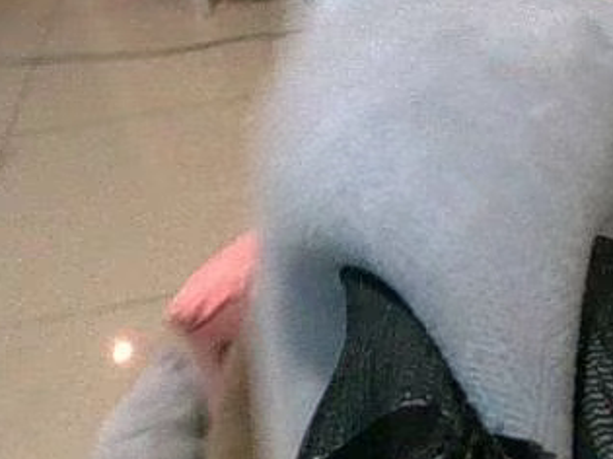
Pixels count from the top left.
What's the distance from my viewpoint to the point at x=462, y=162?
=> About 7 centimeters
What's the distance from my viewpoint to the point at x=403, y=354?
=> About 6 centimeters
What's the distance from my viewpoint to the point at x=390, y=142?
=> About 8 centimeters
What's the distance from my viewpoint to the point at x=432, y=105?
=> About 8 centimeters
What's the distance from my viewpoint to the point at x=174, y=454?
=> About 62 centimeters
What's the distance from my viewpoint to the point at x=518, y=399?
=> About 6 centimeters
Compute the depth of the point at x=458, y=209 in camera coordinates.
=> About 7 centimeters
